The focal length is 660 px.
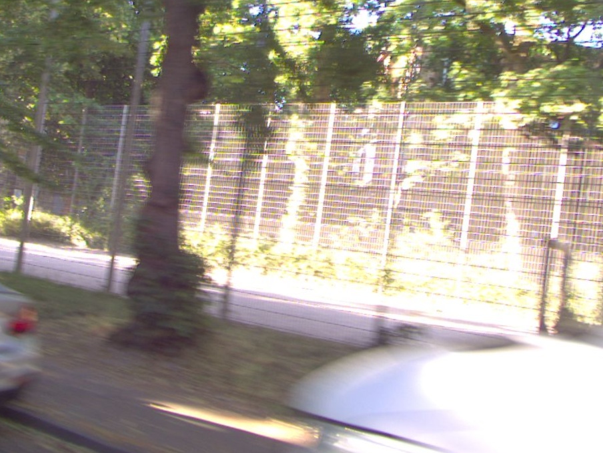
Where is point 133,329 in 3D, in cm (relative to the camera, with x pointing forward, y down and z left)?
(738, 112, 194)

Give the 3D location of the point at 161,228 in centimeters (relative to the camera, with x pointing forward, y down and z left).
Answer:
(737, 2, 160)

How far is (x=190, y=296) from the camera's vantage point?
7405mm

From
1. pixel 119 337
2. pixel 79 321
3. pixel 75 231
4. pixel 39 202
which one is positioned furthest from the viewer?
pixel 75 231

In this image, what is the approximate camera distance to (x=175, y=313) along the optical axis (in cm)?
719

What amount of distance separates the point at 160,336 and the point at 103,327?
1.19m

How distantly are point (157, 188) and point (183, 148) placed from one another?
20.7 inches

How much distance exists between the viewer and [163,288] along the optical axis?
740 centimetres

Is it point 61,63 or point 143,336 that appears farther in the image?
point 61,63

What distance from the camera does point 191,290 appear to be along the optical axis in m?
7.66

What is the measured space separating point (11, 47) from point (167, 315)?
23.1 feet

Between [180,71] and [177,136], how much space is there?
2.23 feet

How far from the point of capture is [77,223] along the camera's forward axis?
94.9ft

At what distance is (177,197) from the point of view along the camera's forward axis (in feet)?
23.8

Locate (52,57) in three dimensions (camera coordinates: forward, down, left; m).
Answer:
(12.33, -3.09, 4.76)

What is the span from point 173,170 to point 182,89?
864 millimetres

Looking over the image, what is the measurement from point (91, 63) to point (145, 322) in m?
6.31

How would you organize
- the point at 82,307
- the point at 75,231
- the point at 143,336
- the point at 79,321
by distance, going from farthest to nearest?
the point at 75,231, the point at 82,307, the point at 79,321, the point at 143,336

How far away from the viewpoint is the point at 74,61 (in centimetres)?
1238

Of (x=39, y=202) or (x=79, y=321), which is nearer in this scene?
(x=79, y=321)

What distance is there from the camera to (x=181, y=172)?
24.1ft

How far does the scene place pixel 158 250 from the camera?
722 centimetres

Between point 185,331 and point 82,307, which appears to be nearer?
point 185,331
